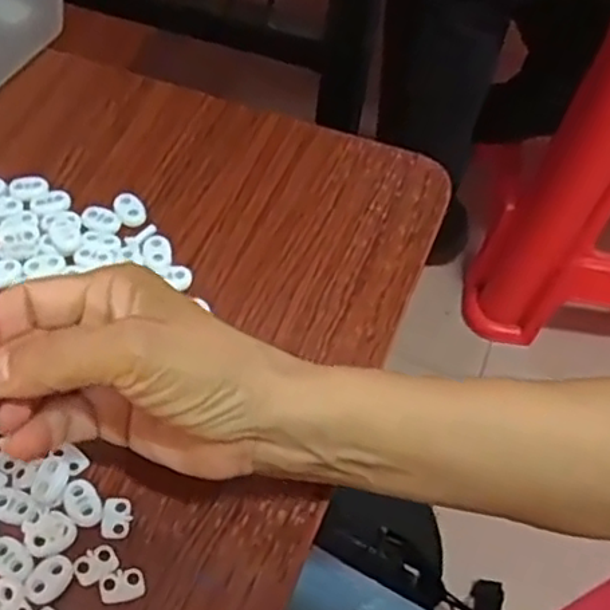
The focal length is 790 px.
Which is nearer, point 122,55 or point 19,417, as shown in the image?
point 19,417

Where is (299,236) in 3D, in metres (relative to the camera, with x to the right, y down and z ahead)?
(-0.004, -0.037, 0.446)

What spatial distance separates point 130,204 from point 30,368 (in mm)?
186

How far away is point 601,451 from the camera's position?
0.33 meters

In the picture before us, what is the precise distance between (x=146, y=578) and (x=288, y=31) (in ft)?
1.38

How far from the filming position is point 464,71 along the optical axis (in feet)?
2.58

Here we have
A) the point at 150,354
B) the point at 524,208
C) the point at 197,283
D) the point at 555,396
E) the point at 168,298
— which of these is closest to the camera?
the point at 150,354

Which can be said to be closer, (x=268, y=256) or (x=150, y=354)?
(x=150, y=354)

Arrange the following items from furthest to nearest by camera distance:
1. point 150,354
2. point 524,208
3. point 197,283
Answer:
1. point 524,208
2. point 197,283
3. point 150,354

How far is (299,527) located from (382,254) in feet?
0.53

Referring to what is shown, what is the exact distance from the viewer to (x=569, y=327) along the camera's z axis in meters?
1.07

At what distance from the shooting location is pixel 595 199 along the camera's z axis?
0.92m

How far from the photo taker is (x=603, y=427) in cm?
32.8

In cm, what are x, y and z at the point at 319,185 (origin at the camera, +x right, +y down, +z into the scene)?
(0.7, -6.8, 46.9)

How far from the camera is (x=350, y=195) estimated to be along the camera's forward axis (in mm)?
468

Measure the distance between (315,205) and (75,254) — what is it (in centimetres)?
13.8

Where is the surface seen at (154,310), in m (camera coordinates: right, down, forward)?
(-0.056, 0.002, 0.291)

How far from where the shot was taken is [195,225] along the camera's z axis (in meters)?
0.43

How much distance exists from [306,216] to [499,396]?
173mm

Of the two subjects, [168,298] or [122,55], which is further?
[122,55]

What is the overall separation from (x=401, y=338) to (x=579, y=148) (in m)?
0.32

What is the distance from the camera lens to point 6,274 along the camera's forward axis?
1.326 feet

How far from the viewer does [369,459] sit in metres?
0.31
